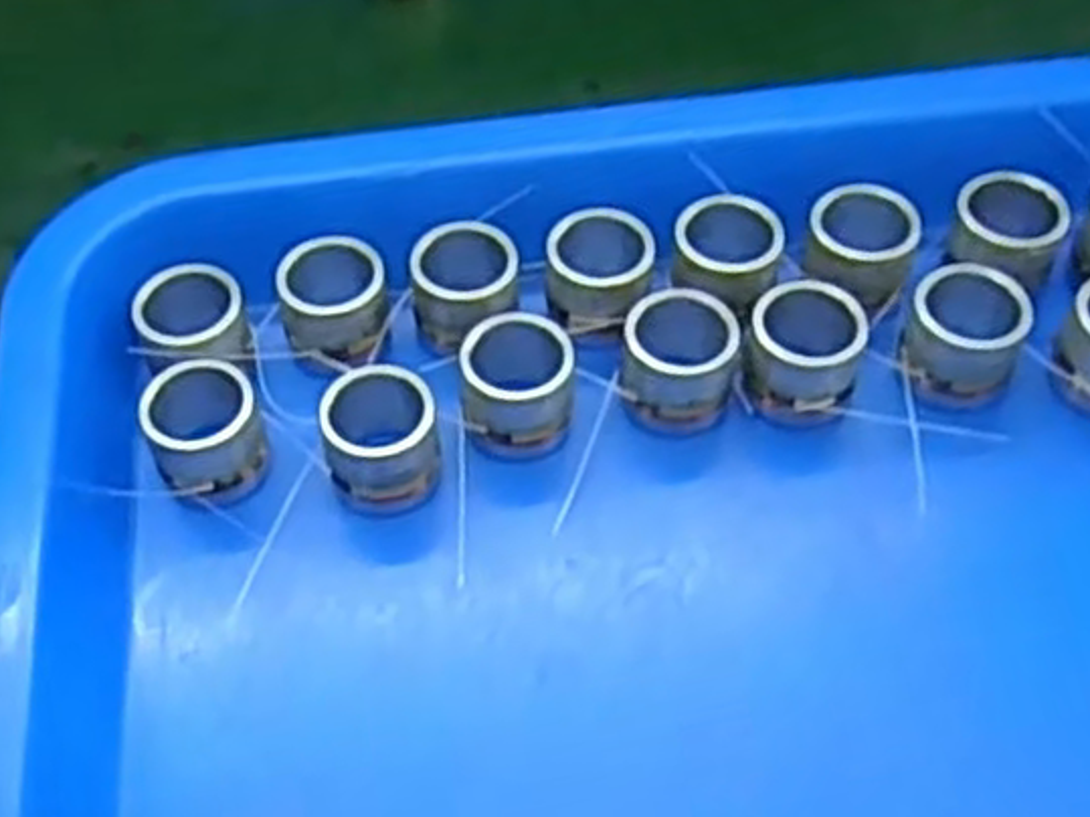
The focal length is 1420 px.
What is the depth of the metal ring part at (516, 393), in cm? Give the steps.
Opposite edges: (516, 311), (516, 456)
Physical size ≈ 3.3 cm
Apparent size = 456 - 311 = 145 px
Distance from the camera = focal length * physical size / apparent size = 1420 * 3.3 / 145 = 32.3 cm
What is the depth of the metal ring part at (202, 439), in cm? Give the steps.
Opposite edges: (202, 358), (202, 501)
Physical size ≈ 3.2 cm
Apparent size = 501 - 358 = 143 px
Distance from the camera = focal length * physical size / apparent size = 1420 * 3.2 / 143 = 31.8 cm
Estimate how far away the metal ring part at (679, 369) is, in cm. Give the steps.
Opposite edges: (679, 287), (679, 432)
Physical size ≈ 3.3 cm
Apparent size = 432 - 287 = 145 px
Distance from the camera = focal length * physical size / apparent size = 1420 * 3.3 / 145 = 32.3 cm
